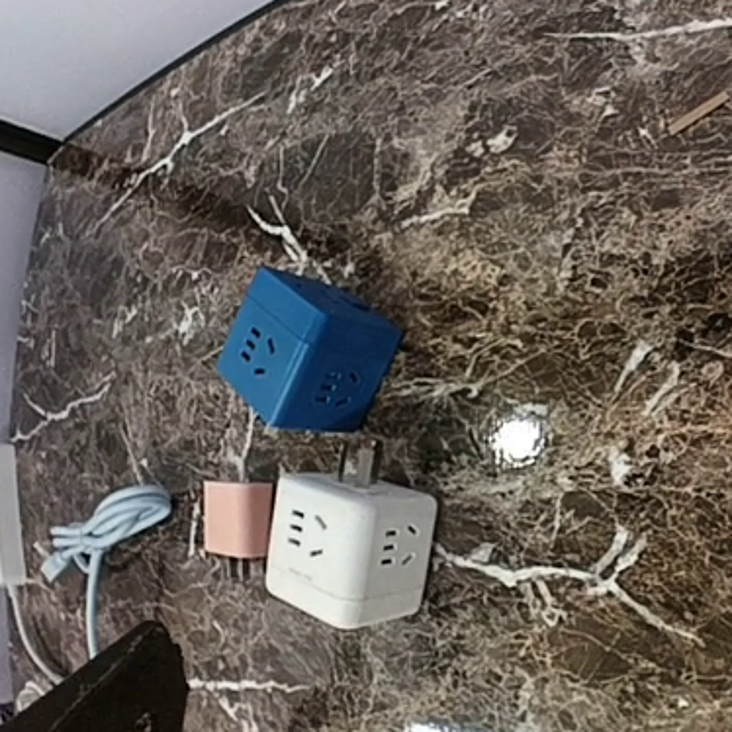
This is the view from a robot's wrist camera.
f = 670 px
Any idea how wide the white cube-shaped socket adapter at (x=351, y=547) is? Tell me briefly.
About 71 millimeters, judging by the image.
Compute the depth of the white cube-shaped socket adapter at (x=351, y=547) in camera coordinates. Tell me briefly.
Around 259 millimeters.
